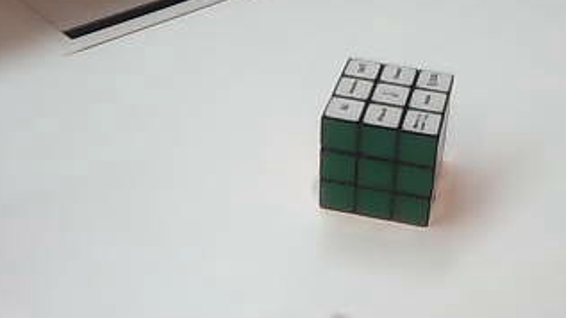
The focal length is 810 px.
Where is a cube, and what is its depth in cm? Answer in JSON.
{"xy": [386, 108], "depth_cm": 39.1}
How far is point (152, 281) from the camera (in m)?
0.367
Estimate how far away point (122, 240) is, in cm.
38.6
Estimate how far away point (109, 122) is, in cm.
46.3
